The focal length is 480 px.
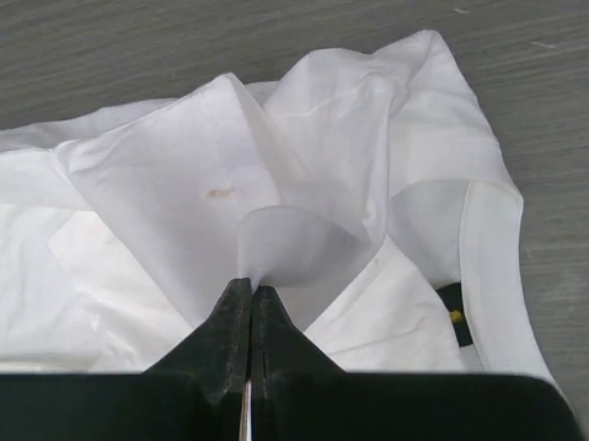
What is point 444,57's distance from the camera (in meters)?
0.276

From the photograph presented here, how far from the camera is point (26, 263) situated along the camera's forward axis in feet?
1.127

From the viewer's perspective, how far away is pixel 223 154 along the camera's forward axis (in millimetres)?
274

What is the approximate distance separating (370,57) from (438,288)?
5.44 inches

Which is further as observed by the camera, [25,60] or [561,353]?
[25,60]

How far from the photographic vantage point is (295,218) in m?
0.164

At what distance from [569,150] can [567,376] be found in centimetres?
12.3

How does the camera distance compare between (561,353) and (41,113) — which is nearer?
(561,353)

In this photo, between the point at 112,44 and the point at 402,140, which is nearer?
the point at 402,140

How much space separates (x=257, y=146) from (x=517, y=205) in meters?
0.145

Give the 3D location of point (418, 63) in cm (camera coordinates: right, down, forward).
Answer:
(6.9, -8.8, 27.7)

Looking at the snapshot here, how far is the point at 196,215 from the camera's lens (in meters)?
0.278

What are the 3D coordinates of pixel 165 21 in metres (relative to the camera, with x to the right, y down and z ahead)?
(-0.087, -0.134, 0.322)

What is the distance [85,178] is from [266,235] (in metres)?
0.172

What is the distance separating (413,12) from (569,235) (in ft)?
0.499

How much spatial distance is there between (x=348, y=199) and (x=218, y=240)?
0.254 ft

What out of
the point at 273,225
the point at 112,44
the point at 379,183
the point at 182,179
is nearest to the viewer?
the point at 273,225

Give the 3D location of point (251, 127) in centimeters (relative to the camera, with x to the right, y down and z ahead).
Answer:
(-2.4, -5.1, 26.8)

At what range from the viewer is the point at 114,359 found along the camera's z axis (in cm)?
32.2

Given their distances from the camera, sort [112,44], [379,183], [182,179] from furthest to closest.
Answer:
[112,44]
[182,179]
[379,183]

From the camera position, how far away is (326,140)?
272mm

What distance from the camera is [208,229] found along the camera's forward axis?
277 millimetres

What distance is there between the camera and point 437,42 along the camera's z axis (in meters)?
0.277
